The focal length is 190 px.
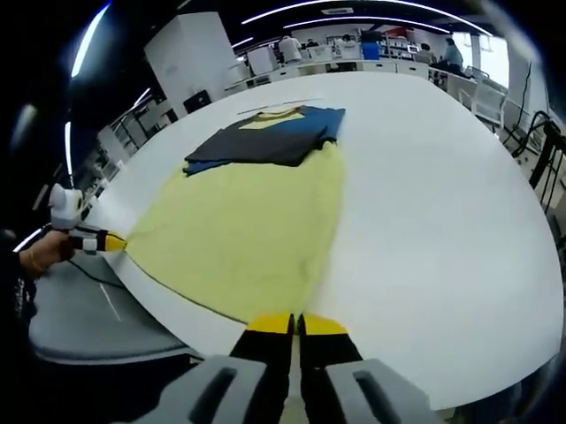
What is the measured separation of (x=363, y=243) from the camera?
0.481 ft

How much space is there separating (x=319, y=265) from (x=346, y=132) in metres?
0.232

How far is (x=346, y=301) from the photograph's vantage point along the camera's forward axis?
0.401ft

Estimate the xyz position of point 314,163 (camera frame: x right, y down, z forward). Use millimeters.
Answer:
(28, -80, 230)

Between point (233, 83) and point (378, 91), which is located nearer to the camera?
point (378, 91)

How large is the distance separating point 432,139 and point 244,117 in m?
0.494

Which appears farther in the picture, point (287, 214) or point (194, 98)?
point (194, 98)

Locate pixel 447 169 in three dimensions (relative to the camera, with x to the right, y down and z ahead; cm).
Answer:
(19.7, -7.3, 16.9)

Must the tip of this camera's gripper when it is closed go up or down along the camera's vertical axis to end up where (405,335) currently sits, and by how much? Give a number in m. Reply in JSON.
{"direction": "down", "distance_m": 0.019}

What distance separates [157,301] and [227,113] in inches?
27.31

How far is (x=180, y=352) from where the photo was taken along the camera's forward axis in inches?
4.73

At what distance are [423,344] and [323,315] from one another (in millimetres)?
79

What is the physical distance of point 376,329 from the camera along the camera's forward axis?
0.339ft

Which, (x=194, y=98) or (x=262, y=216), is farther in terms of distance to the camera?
(x=194, y=98)

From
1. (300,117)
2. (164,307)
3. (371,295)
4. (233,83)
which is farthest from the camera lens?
(233,83)

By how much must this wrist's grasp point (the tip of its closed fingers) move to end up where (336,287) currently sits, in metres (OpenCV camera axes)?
(0.021, -0.010, 0.003)

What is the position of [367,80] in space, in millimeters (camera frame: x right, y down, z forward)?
(292, -570, 520)

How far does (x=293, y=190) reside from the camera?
0.207 m

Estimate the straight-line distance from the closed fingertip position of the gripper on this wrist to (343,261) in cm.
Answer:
4.2

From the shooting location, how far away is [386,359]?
0.088 metres

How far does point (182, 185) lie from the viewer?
11.90 inches

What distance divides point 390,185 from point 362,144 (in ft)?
0.310

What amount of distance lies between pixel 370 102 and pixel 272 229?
0.406 metres

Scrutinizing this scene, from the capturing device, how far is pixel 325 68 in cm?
324.0

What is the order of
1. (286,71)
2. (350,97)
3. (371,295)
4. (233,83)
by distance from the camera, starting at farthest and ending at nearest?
1. (233,83)
2. (286,71)
3. (350,97)
4. (371,295)

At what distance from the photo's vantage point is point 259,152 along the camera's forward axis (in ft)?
0.920

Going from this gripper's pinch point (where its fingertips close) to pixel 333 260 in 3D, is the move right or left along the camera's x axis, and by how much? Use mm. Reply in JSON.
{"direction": "right", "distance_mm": 22}
